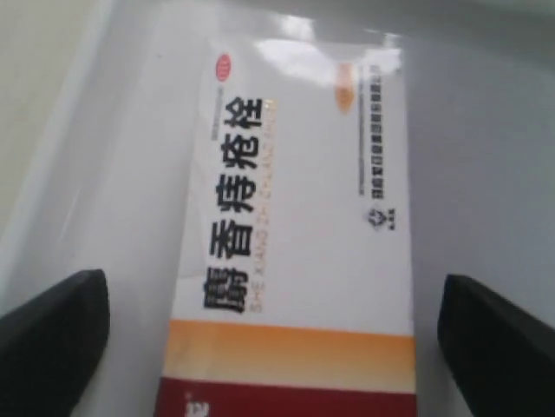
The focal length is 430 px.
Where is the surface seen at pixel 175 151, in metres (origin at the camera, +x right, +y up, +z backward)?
(-0.034, 0.013, -0.144)

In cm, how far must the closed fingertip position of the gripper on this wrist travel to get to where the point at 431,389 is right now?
5.0

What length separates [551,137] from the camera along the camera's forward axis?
15.1 cm

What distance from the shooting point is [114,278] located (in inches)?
5.18

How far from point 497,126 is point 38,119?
157 millimetres

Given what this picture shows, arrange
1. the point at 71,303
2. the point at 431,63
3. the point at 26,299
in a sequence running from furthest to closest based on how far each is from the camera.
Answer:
the point at 431,63, the point at 26,299, the point at 71,303

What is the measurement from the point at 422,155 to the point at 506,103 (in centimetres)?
3.8

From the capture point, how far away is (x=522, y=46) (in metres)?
0.16

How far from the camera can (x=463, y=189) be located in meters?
0.14

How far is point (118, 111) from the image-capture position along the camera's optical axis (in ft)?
0.48

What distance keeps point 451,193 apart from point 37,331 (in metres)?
0.12

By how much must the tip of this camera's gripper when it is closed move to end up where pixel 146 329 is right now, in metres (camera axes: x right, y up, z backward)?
(-0.040, -0.010, -0.007)

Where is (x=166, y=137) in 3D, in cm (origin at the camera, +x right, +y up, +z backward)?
(-3.7, 1.8, -14.6)

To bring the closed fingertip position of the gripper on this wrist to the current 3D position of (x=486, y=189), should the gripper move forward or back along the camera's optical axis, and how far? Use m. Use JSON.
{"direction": "forward", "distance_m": 0.024}

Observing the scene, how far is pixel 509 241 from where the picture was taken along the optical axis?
139mm

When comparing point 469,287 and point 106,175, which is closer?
point 469,287

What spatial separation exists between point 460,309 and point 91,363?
9.5 centimetres

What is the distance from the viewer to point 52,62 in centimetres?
15.2

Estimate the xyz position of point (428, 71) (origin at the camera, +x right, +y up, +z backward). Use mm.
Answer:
(55, 43, -156)

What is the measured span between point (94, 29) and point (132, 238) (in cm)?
7.7

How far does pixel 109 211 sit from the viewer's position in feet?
0.45

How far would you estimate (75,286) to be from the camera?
0.10m

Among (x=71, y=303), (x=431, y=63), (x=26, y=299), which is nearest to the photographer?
(x=71, y=303)

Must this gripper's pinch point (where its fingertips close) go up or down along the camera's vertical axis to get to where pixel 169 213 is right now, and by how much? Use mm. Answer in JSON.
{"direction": "up", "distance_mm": 24}
